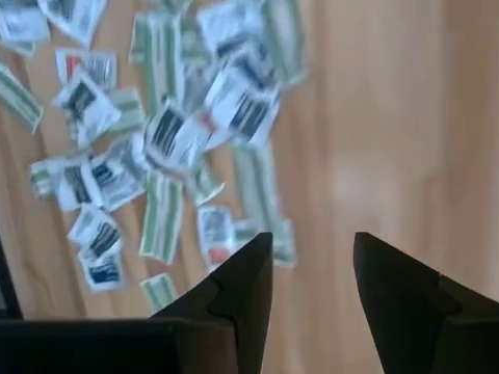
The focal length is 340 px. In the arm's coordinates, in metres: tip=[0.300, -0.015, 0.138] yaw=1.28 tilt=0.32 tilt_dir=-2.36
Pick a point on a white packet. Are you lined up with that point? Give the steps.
White packet: at (98, 61)
Where the gripper would land: (357, 171)
Offset right in the image ≈ -0.219 m
Offset up in the image ≈ 0.085 m
Image right, in the arm's axes = (cos(yaw), sin(yaw)) = (cos(1.28), sin(1.28)) = (0.287, 0.958)
Image up, in the arm's axes = (-sin(yaw), cos(yaw)) = (-0.958, 0.287)
Move = offset right × image right + offset up × image up = -0.219 × (0.287, 0.958) + 0.085 × (-0.958, 0.287) = (-0.144, -0.185) m
New position = tip + move = (0.300, -0.015) + (-0.144, -0.185) = (0.156, -0.200) m
Distance to move = √((-0.144)² + (-0.185)²) = 0.234 m
Lined up (within 0.02 m)? 0.234 ≥ 0.02, so no
